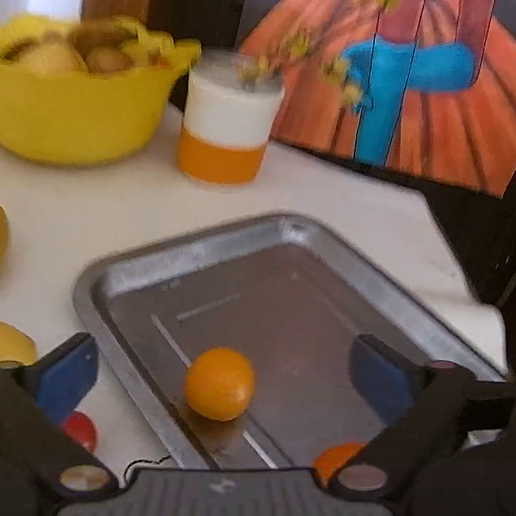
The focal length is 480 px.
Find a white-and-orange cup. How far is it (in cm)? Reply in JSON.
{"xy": [227, 141], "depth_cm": 38.1}
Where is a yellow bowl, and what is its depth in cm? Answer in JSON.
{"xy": [67, 122], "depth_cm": 33.1}
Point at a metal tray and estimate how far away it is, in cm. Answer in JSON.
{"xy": [287, 230], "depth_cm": 35.2}
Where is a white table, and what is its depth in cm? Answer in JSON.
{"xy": [67, 224], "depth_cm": 31.9}
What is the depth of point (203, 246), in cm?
31.3
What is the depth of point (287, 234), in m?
0.35
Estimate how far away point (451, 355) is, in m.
0.27
